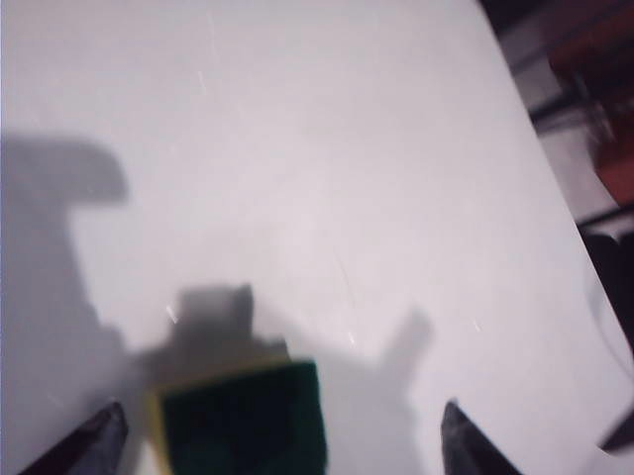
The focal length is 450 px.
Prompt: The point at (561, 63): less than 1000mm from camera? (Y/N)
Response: N

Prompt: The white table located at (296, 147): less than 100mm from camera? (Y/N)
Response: N

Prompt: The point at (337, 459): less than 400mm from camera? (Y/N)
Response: Y

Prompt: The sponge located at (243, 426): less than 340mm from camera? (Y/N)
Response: Y

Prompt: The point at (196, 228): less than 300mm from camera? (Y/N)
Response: Y

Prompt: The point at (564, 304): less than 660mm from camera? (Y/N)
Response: Y

